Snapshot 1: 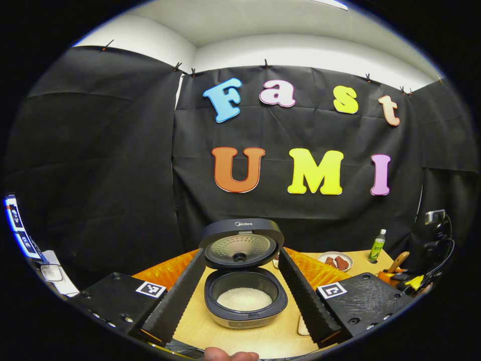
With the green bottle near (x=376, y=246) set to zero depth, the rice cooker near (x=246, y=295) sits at -11.2 centimetres.
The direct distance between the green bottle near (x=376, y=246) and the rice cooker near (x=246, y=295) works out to 64.8 centimetres.
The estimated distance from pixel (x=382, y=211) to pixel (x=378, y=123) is 64.0 centimetres.
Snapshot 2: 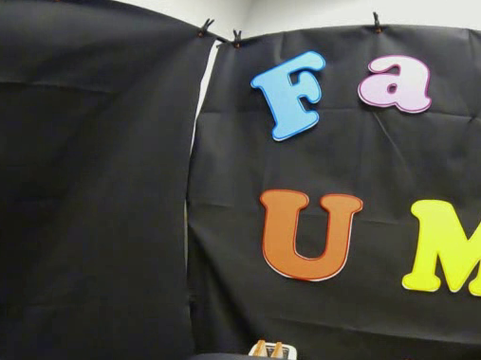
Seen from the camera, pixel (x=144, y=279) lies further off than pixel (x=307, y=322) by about 12.9 centimetres.
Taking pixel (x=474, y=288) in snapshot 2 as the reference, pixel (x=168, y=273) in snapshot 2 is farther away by 41.7 centimetres.
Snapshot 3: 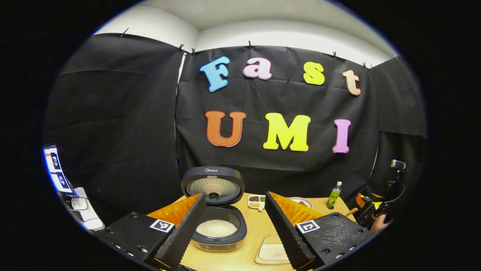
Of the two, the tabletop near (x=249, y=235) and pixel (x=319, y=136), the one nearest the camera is the tabletop near (x=249, y=235).
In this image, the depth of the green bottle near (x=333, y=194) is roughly 52.4 centimetres.
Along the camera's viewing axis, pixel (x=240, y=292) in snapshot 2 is 92.8 centimetres out.
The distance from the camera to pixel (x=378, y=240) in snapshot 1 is 49.9 centimetres.
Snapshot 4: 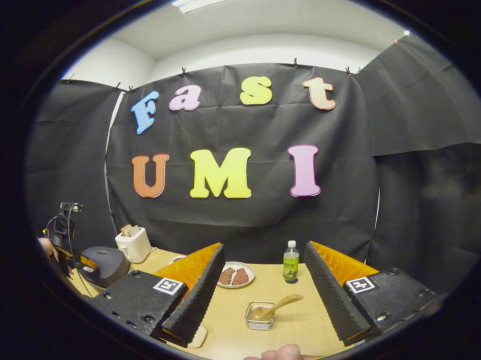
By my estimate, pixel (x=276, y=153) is 84.2 centimetres from the camera.
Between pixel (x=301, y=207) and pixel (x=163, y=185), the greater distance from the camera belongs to pixel (x=163, y=185).
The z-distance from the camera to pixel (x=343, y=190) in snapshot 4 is 74.2 centimetres.
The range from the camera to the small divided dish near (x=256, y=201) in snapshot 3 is 68.0 centimetres.
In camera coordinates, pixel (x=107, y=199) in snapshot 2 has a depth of 87.9 centimetres.
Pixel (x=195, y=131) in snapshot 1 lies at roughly 95.8 centimetres from the camera.
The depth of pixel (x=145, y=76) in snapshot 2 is 95.0 centimetres.
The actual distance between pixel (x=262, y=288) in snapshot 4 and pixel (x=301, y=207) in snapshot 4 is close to 50.6 centimetres.
